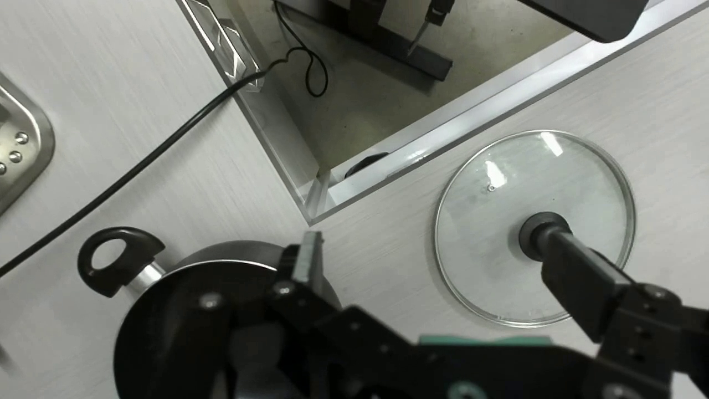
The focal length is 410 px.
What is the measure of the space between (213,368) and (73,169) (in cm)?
54.0

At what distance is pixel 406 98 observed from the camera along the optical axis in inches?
57.76

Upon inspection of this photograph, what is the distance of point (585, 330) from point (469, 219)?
15.25 inches

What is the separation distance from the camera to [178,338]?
0.094m

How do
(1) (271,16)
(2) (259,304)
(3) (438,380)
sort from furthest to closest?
(1) (271,16), (2) (259,304), (3) (438,380)

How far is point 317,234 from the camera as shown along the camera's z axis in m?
0.154

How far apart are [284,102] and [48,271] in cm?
104.7

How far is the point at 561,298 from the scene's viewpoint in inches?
5.83

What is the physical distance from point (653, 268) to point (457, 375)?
0.579m

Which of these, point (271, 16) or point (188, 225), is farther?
point (271, 16)

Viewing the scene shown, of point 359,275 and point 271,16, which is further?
point 271,16

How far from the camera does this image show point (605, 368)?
7.8cm

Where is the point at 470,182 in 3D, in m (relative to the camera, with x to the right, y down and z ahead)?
(0.144, -0.024, 0.510)

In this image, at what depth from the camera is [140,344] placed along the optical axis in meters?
0.465

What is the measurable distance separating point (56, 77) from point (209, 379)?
0.556m

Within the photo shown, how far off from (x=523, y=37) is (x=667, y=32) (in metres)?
1.053

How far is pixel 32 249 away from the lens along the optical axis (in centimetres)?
47.2

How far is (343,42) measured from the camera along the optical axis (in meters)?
1.434

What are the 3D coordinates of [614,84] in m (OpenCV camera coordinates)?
(0.311, -0.140, 0.489)

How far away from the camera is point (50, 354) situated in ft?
1.798

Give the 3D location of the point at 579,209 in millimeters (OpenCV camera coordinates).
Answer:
(280, 10, 510)

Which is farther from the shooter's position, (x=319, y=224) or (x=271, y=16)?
(x=271, y=16)

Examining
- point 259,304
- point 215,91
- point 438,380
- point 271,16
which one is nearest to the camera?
point 438,380
